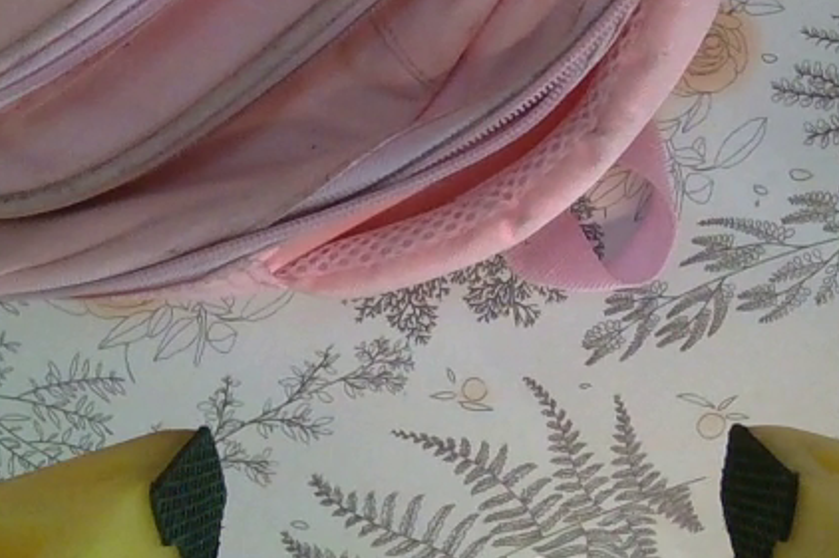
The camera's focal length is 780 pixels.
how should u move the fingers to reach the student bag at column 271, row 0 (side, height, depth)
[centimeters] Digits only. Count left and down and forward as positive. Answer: 4.4, -3.3, 10.5
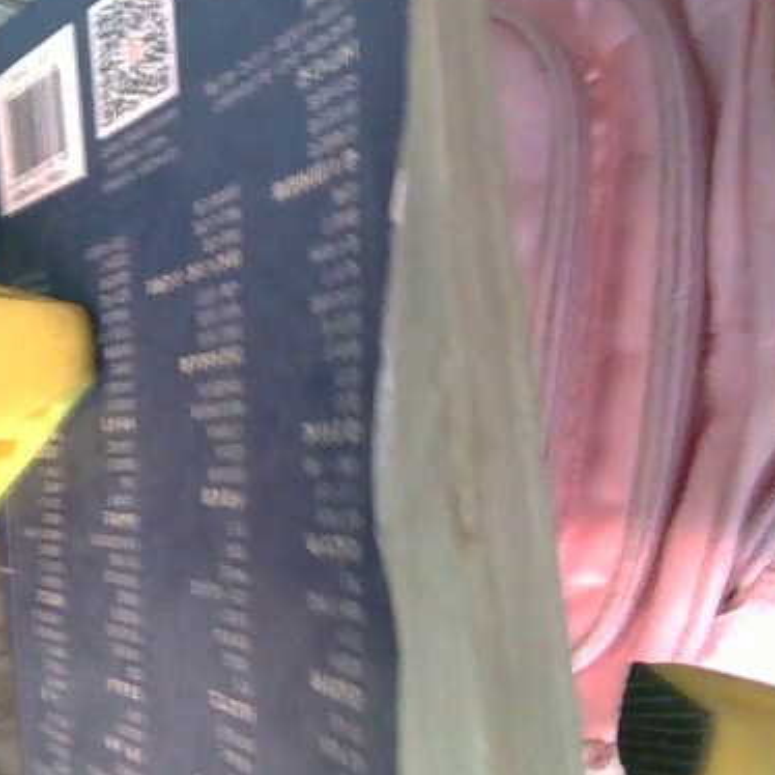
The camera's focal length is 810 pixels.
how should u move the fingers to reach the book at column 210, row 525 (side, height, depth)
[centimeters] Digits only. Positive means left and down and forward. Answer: 1.2, 0.0, 3.7
